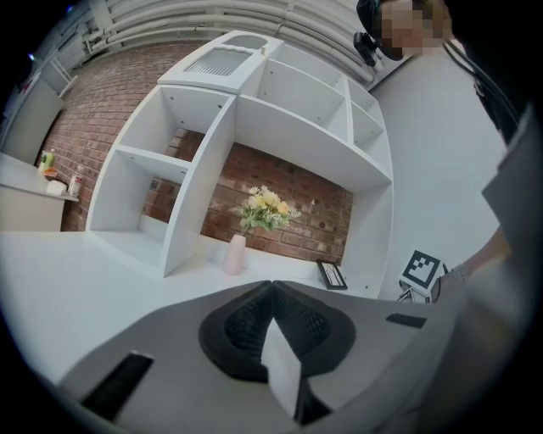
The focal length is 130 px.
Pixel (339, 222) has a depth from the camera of 27.9in.
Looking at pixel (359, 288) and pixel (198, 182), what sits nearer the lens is pixel (198, 182).
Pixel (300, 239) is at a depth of 24.8in.
